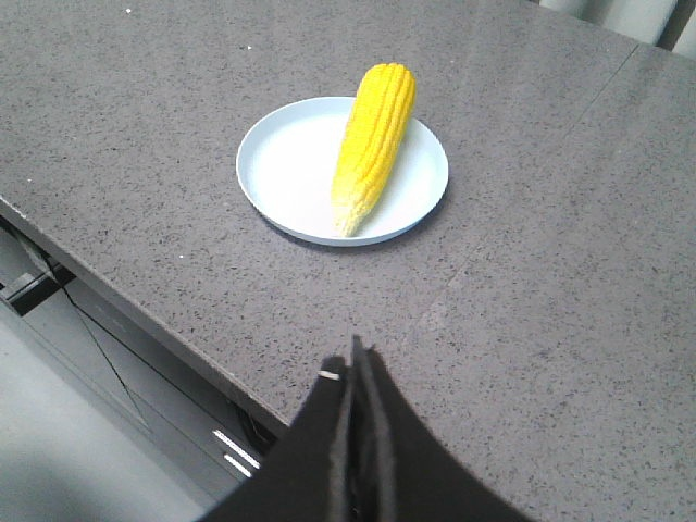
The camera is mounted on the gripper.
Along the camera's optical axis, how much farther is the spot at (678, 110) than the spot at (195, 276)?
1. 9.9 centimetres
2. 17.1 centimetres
2
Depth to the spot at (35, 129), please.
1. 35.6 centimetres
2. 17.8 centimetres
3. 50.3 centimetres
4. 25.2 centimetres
3
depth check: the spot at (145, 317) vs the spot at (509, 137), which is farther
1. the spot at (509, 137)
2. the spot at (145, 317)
1
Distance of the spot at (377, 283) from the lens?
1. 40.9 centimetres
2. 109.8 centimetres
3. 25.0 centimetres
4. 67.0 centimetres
1
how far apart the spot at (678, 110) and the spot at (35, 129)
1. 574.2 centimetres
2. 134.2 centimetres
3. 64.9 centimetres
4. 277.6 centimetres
3
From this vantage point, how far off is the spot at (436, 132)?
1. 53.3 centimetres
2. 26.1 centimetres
1
